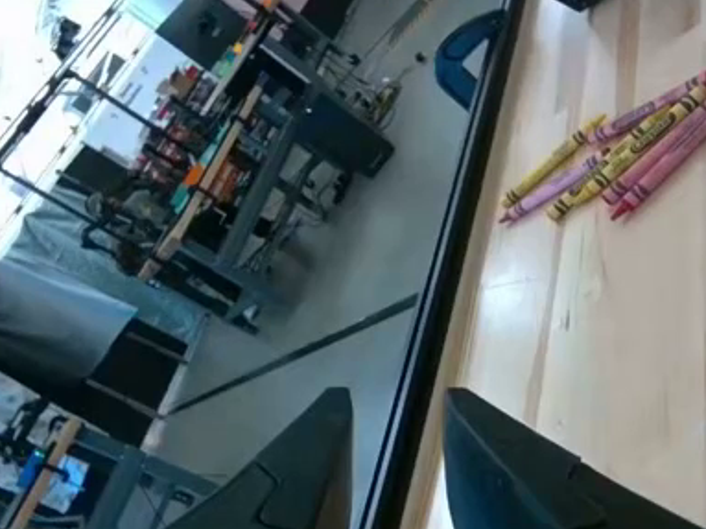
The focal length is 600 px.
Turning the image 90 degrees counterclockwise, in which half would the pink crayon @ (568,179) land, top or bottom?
top
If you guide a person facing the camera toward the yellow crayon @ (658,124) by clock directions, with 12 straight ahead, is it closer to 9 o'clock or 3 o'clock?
9 o'clock
